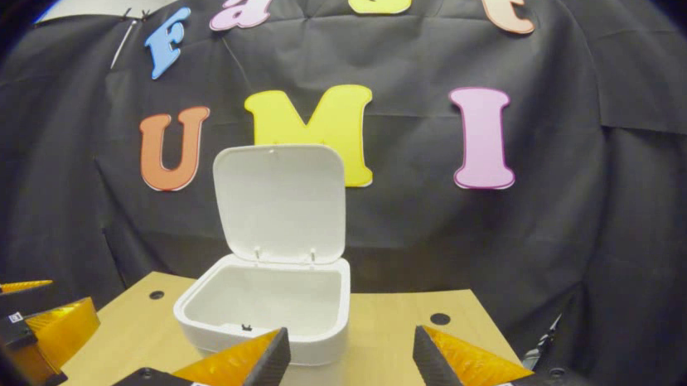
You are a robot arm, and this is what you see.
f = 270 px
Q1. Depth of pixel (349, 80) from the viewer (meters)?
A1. About 0.657 m.

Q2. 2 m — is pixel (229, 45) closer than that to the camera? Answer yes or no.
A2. Yes.

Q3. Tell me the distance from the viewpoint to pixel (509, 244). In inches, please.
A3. About 24.6 in.

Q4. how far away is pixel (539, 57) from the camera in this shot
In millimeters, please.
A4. That's 502 mm.

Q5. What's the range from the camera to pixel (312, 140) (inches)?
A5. I'd estimate 26.7 in.

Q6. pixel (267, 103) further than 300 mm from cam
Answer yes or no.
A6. Yes.

